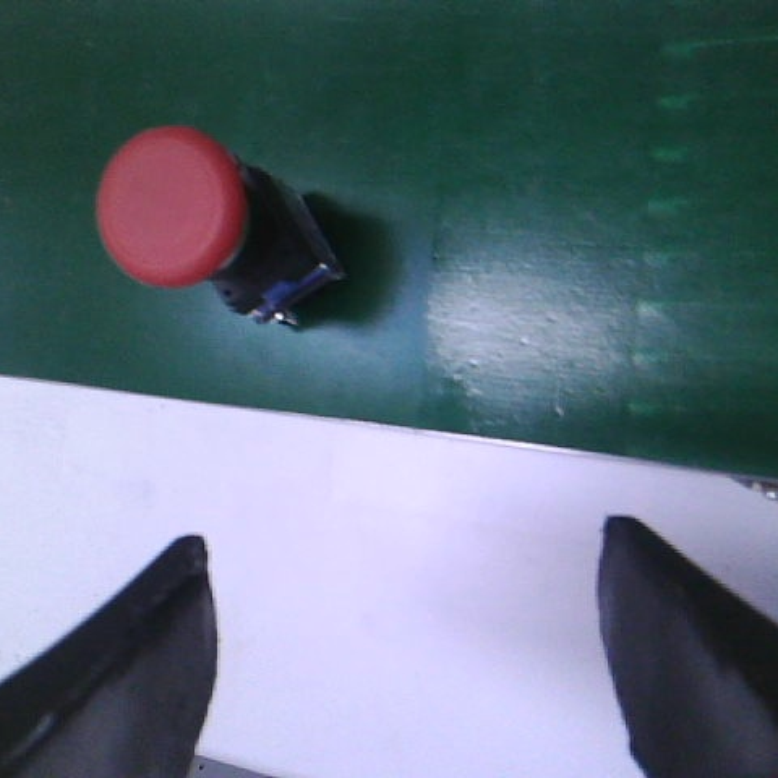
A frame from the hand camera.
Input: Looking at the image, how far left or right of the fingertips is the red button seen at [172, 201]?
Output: left: 5.9 cm
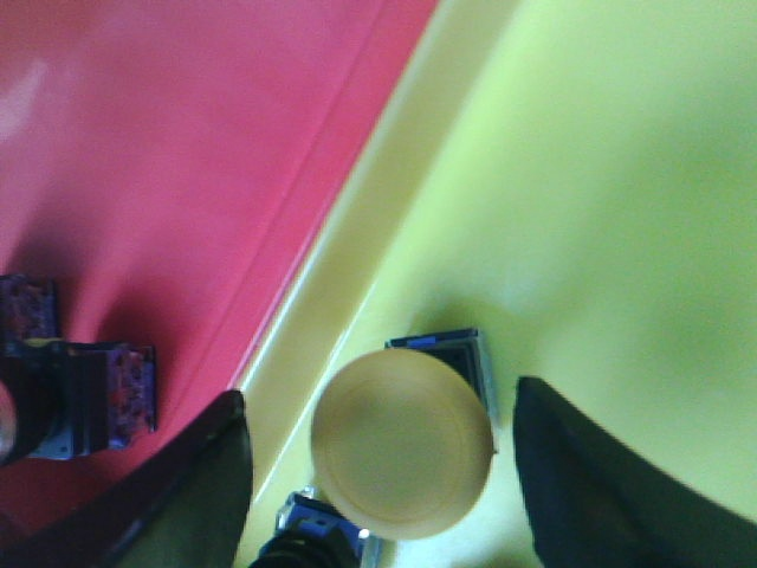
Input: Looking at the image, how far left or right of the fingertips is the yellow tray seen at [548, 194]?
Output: right: 5.1 cm
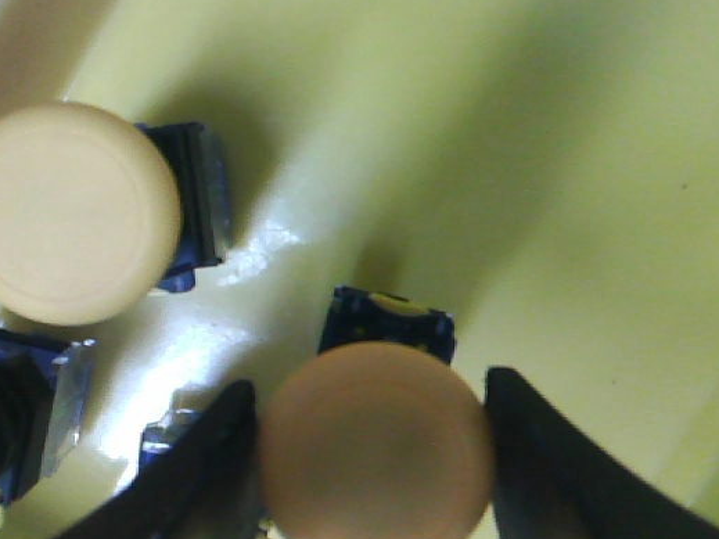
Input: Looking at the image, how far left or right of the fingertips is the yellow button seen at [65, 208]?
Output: left: 5.4 cm
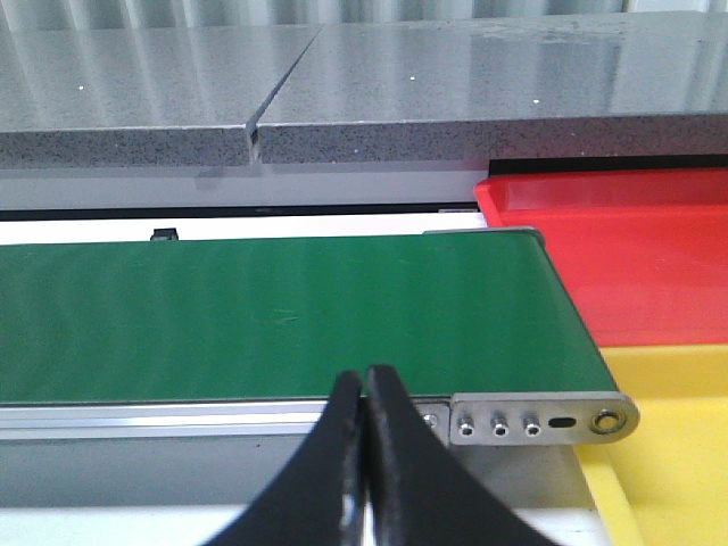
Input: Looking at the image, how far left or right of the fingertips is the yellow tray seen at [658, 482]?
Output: right: 14.6 cm
